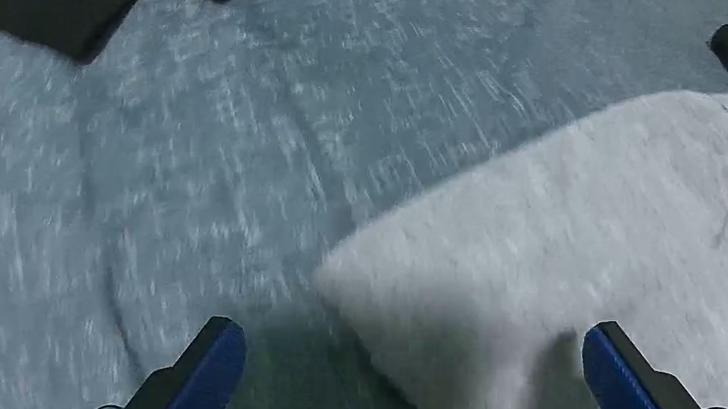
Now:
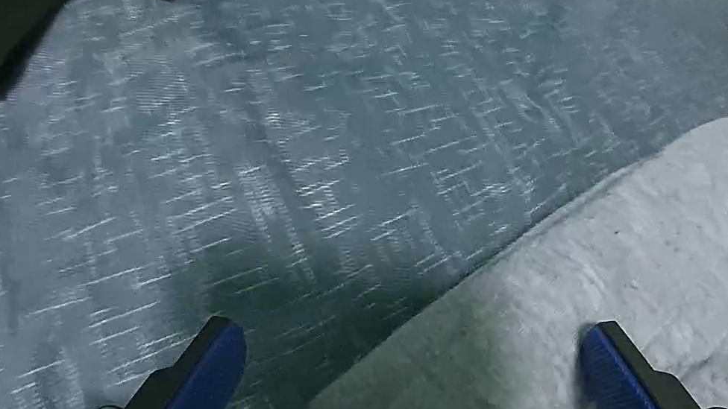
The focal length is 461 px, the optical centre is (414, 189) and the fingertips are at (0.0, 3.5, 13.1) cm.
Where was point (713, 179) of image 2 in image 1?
[651, 139]
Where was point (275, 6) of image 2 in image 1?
[301, 11]
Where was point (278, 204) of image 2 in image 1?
[301, 145]
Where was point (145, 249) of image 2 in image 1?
[201, 168]
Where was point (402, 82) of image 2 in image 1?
[397, 68]
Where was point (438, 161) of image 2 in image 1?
[422, 124]
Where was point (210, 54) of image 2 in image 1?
[252, 42]
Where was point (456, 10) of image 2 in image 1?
[444, 19]
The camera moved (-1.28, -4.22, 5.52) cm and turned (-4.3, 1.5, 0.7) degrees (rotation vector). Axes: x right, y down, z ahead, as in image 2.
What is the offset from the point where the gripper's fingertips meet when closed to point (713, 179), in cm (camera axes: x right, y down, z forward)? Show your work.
Same point in image 1: (651, 139)
Lens distortion: too large to triangulate
Depth: about 14.4 cm
Right of the camera: about 11.0 cm
Down from the camera: about -0.3 cm
From the fingertips = (right, down, depth) - fingertips = (11.0, -0.3, 14.4) - (0.0, 3.5, 13.1) = (11.0, -3.8, 1.3) cm
Would closing now pinch that exact spot? no
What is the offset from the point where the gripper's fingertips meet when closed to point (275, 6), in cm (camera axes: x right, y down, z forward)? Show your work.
Same point in image 1: (301, 11)
Lens distortion: large, but it mostly cancels out here
With the camera's turn undone = (301, 11) rotated by (4.3, -1.5, -0.7) degrees = (282, -30)
Disparity in y = -30 - 6 = -36 px
Pixels from centre = -30 - 189 = -219 px
Depth = (focal length * move down - pixels from centre * move ahead) / disparity = (461 * (-4.22) - (-219) * 5.52) / (-36) = (-1945.42 - (-1208.88)) / (-36) = -736.54 / (-36) = 20.5 cm
Right of the camera: about -6.8 cm
Down from the camera: about -9.0 cm
From the fingertips = (right, down, depth) - fingertips = (-6.8, -9.0, 20.5) - (0.0, 3.5, 13.1) = (-6.8, -12.5, 7.4) cm
Would closing now pinch that exact spot? no
